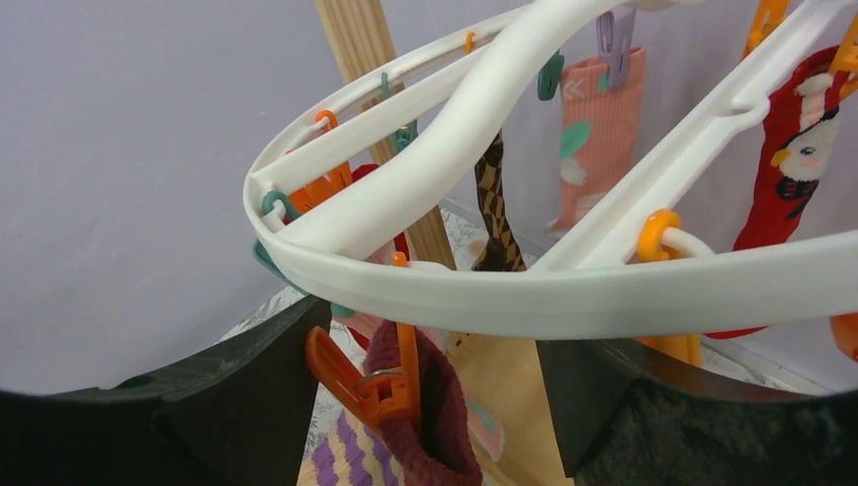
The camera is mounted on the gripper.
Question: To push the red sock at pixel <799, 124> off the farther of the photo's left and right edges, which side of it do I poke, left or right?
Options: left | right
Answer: right

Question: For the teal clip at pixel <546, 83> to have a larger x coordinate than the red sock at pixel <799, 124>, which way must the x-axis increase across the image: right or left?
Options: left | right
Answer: left

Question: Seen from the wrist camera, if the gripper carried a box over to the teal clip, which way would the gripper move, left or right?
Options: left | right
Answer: right

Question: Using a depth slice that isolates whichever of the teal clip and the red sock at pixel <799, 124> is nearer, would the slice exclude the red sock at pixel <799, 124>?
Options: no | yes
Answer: no

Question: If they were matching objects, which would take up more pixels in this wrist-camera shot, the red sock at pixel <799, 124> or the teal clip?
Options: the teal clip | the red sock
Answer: the red sock

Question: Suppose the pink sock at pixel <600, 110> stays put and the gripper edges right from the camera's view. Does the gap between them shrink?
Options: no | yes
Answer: yes

